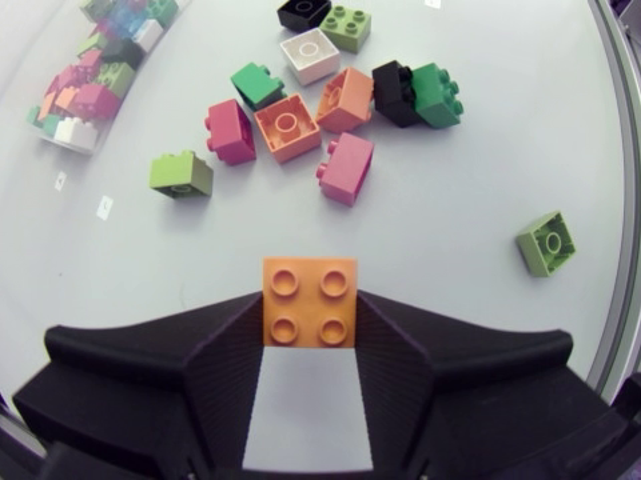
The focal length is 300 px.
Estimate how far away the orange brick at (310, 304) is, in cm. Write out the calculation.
Actual size ~ 2.9 cm
Edges: (310, 259), (310, 347)
Apparent size = 347 - 259 = 88 px
Distance from the camera = focal length * actual size / apparent size = 300 * 2.9 / 88 = 9.9 cm
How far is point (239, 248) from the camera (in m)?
0.189
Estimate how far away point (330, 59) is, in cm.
18.4
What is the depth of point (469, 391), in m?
0.039
